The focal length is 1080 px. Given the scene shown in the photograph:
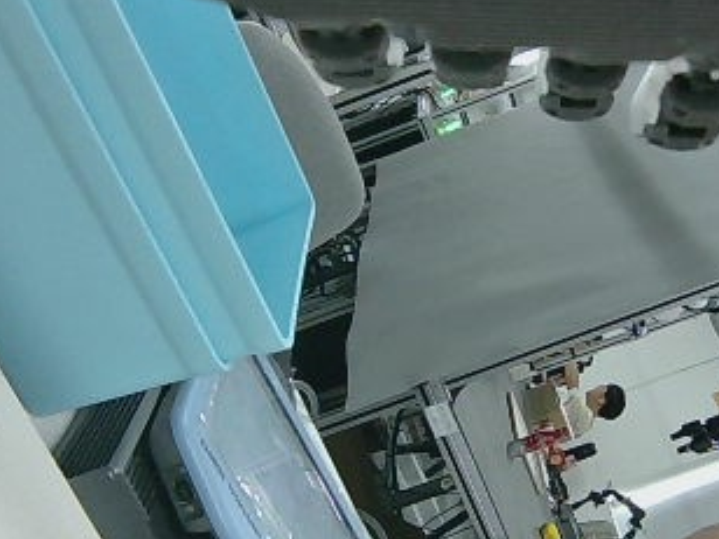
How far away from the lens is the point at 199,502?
655 mm

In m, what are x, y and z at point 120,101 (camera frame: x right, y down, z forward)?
(-0.101, -0.071, 0.478)

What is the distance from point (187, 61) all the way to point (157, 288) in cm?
23.5

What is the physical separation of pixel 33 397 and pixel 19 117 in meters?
0.143

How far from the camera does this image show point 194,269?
0.508 meters

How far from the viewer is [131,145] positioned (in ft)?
1.594

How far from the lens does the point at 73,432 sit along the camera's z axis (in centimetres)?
70.0

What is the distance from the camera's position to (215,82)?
70.4 centimetres

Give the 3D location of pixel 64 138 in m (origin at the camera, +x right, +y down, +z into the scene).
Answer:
(-0.126, -0.056, 0.483)

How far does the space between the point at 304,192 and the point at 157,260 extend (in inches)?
9.46

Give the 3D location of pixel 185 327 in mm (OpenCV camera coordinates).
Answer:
(-81, 28, 519)

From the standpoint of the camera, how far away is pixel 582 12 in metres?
0.088

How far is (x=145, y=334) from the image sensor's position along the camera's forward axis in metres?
0.524

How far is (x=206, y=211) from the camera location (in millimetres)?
496

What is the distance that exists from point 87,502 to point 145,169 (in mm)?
234

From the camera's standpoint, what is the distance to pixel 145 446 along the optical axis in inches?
26.08
